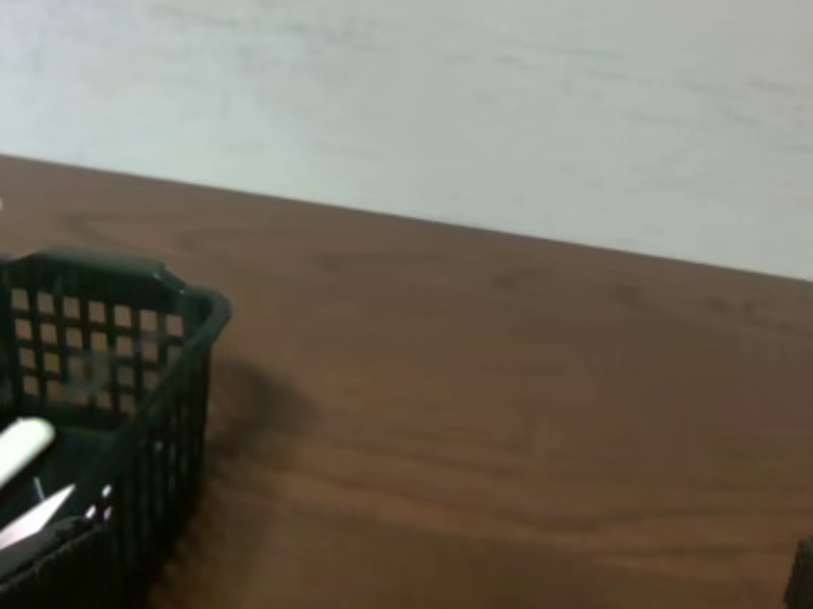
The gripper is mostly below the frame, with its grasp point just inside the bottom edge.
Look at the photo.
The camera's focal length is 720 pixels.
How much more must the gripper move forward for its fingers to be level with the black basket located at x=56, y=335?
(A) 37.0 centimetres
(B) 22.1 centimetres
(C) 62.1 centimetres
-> B
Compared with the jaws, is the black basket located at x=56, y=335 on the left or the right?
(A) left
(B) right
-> A
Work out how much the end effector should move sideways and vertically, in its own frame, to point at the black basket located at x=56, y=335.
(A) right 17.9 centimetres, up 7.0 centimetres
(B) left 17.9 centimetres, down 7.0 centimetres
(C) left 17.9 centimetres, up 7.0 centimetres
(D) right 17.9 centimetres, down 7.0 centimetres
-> B
